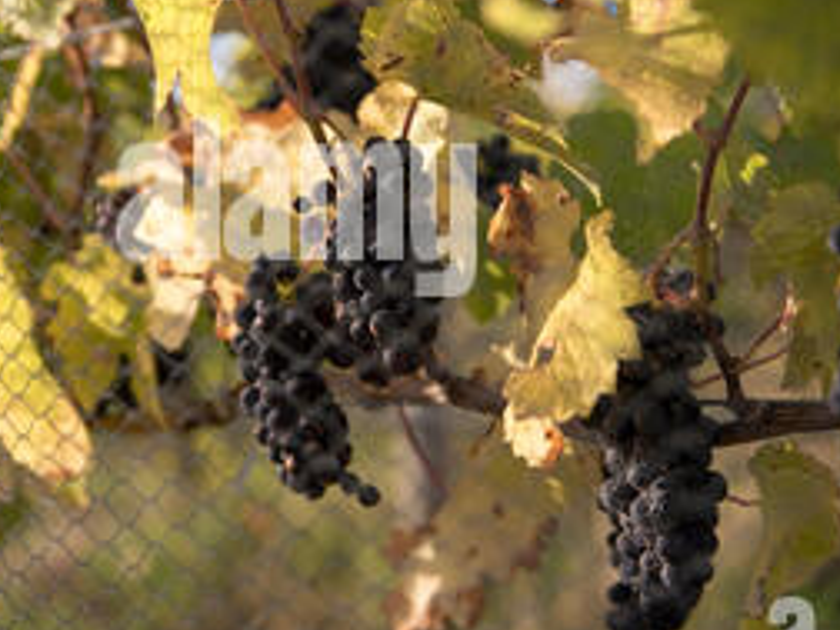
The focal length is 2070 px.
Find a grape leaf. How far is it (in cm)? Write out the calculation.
Pixel: (575, 348)
Opposite edges: (525, 458), (611, 218)
Span in pixels = √((611 − 525)² + (458 − 218)²) = 255 px
Real span ≈ 10.3 cm
Depth = focal length × real span / span in pixels = 2070 × 10.3 / 255 = 83.6 cm
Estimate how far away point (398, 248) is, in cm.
90.5
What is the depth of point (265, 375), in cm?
94.9
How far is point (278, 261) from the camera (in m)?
0.968
